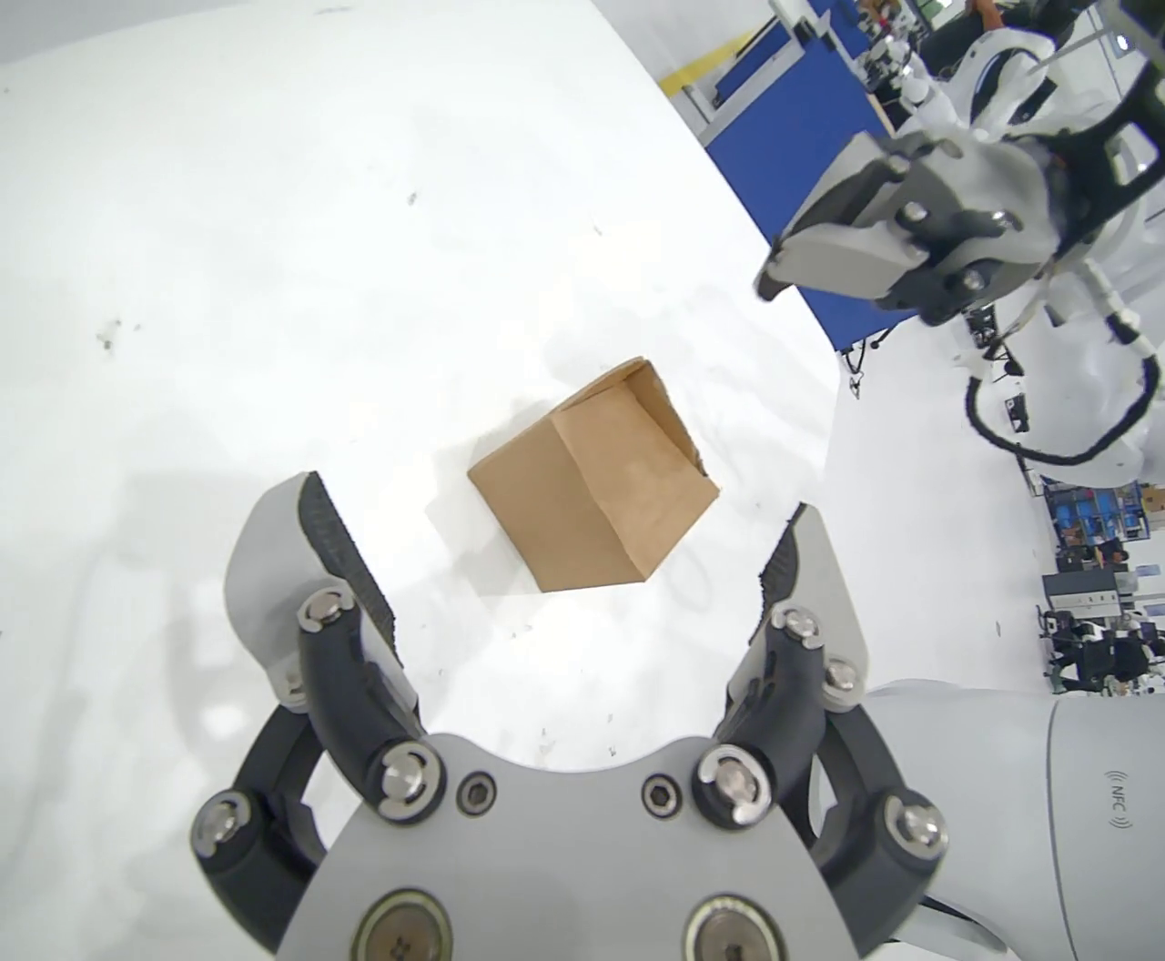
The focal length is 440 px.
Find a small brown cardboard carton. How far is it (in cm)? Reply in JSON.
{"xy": [628, 490], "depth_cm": 19.6}
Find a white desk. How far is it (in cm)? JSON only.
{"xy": [272, 227], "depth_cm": 20.4}
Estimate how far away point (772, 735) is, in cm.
6.6
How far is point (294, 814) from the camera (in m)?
0.07
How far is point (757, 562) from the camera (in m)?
0.38
